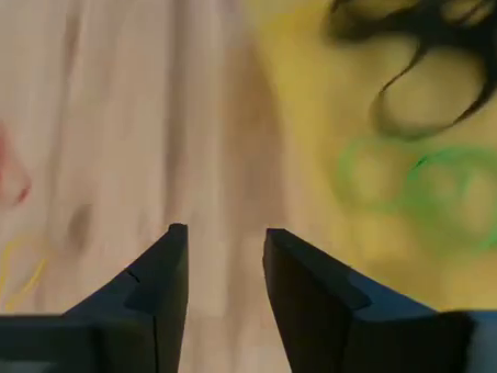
Only counting the approach direction, the shallow translucent yellow plastic bin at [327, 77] is forward of the fingertip plane by 16.5 cm.
Compared with the jaws, the shallow translucent yellow plastic bin is off to the right.
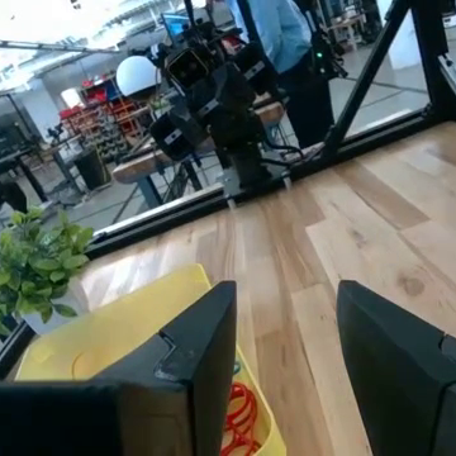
Only counting the approach direction, the shallow translucent yellow plastic bin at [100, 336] is forward of the fingertip plane by 26.1 cm.
Compared with the jaws, the shallow translucent yellow plastic bin is off to the left.
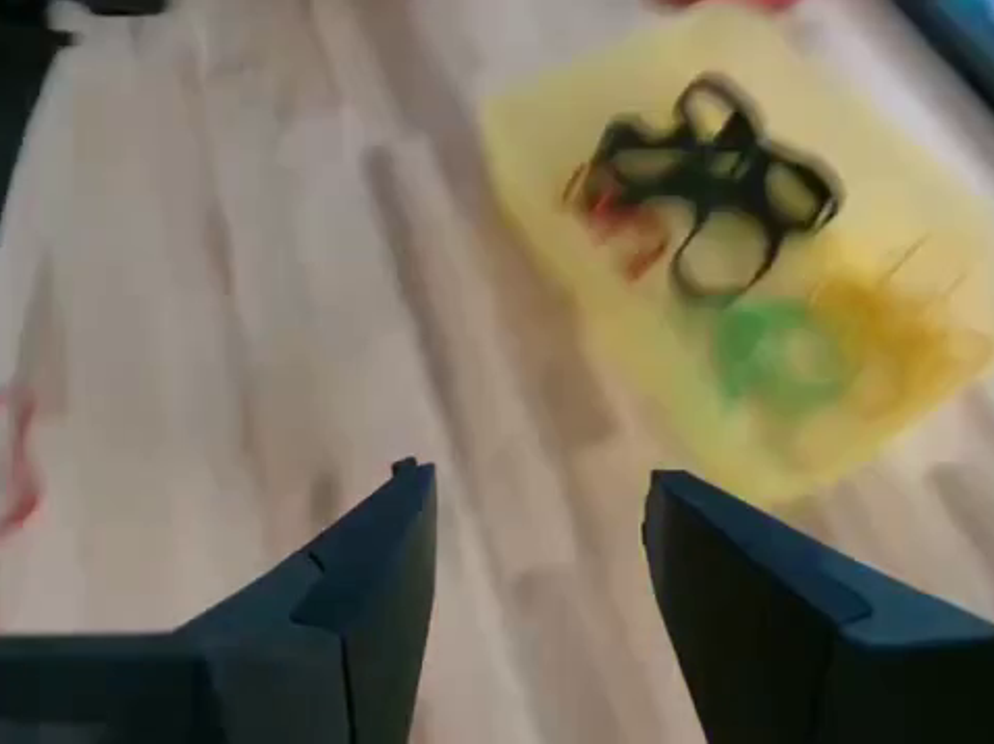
Only counting the approach direction, the shallow translucent yellow plastic bin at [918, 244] is forward of the fingertip plane by 27.0 cm.
Compared with the jaws, the shallow translucent yellow plastic bin is off to the right.
